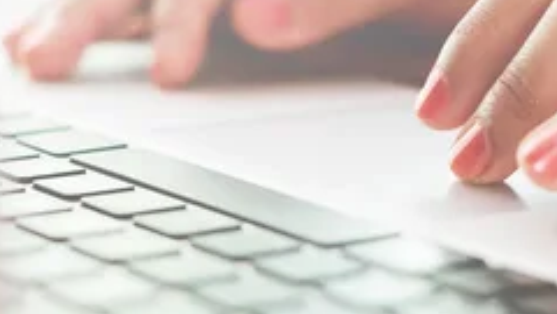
Q: The trackpad is how far from the camera?
1. 580 millimeters
2. 300 millimeters
A: 1
